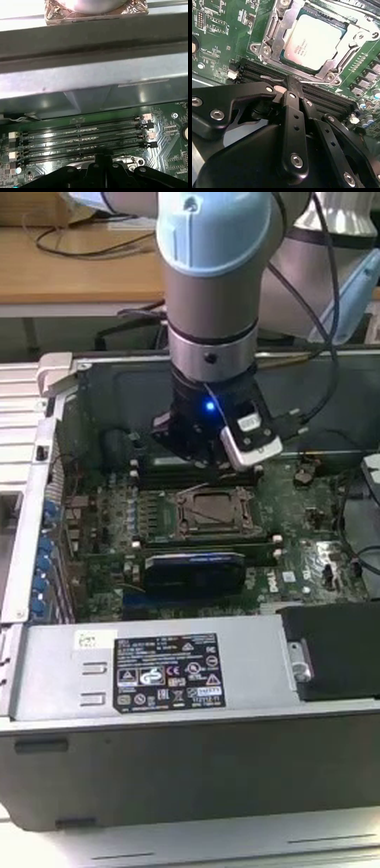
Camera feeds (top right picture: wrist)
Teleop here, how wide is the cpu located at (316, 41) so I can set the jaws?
Approximately 4.3 cm.
